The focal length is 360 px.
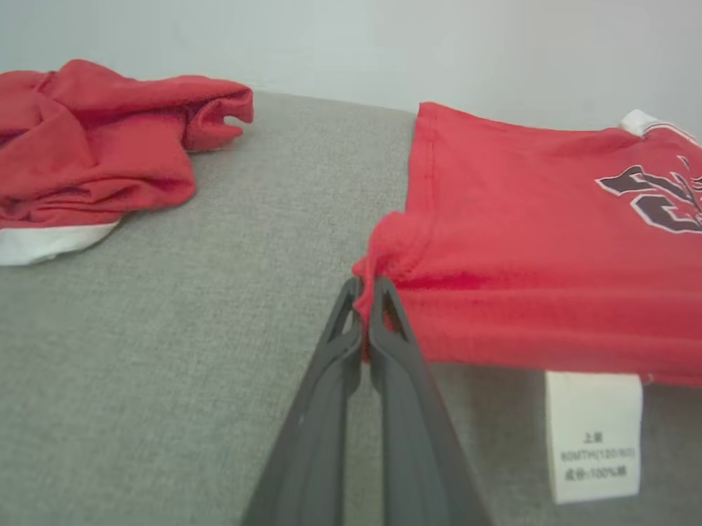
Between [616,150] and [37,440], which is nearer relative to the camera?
[37,440]

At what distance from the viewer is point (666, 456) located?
0.412ft

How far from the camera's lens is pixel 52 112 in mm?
189

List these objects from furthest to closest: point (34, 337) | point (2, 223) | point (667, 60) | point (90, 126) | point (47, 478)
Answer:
1. point (667, 60)
2. point (90, 126)
3. point (2, 223)
4. point (34, 337)
5. point (47, 478)

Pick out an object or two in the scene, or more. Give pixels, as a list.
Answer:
- white label [593, 437]

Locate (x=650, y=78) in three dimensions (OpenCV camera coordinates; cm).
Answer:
(41.7, -25.9, 47.0)

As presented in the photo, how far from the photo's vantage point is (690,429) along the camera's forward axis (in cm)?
13.2

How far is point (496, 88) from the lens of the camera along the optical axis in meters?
0.505

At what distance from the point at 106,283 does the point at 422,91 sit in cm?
48.9

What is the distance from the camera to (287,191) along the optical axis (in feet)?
0.755

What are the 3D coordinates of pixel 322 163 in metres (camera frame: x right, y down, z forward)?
(-0.020, -0.072, 0.259)

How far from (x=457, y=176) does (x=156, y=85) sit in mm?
207

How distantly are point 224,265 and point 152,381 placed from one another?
64 mm

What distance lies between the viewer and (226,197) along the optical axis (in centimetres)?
22.3

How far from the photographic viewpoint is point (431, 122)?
317mm

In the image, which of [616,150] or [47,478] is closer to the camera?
[47,478]

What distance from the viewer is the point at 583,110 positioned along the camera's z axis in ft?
1.663

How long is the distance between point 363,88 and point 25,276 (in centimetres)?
47.6
